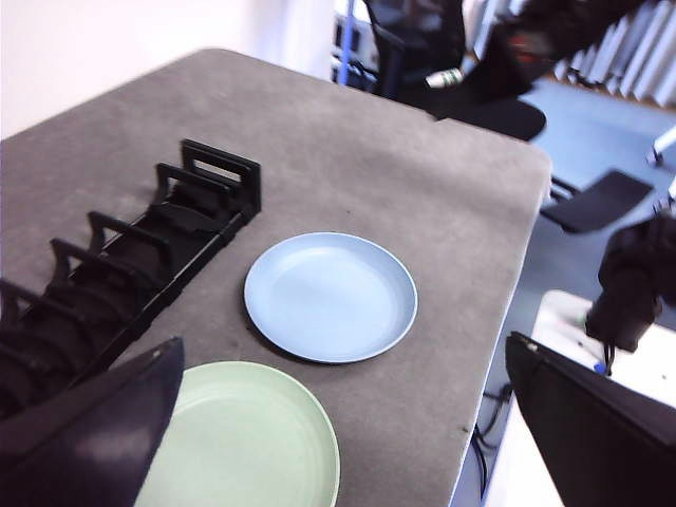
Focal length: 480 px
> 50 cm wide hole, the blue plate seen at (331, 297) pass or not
Yes.
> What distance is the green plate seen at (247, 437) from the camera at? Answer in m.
Depth: 0.44 m.
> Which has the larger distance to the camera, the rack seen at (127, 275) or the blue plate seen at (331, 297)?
My answer is the blue plate.
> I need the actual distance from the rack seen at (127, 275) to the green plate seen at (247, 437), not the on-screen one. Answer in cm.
It's about 20 cm.
